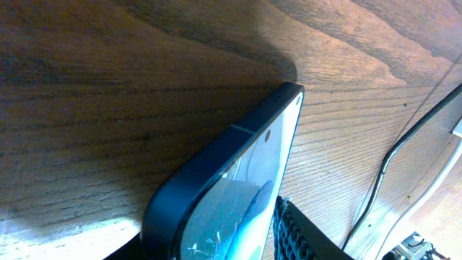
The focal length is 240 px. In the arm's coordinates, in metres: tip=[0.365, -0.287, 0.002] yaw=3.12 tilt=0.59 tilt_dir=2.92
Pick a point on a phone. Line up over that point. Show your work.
Phone: at (211, 209)
Going straight down, the gripper lands at: (230, 213)
Gap right in the picture ≈ -0.016 m
Gap up in the picture ≈ 0.029 m
Picture right, in the arm's axes = (cos(yaw), sin(yaw)) = (cos(3.12), sin(3.12)) = (-1.000, 0.022)
Picture up, in the arm's axes = (-sin(yaw), cos(yaw)) = (-0.022, -1.000)
Move = gap right × picture right + gap up × picture up = -0.016 × (-1.000, 0.022) + 0.029 × (-0.022, -1.000) = (0.015, -0.029) m
Goal = tip + move = (0.365, -0.287) + (0.015, -0.029) = (0.380, -0.316) m
Length of the move = √(0.015² + (-0.029)²) = 0.033 m
Lined up before moving (within 0.02 m)? 0.033 ≥ 0.02, so no
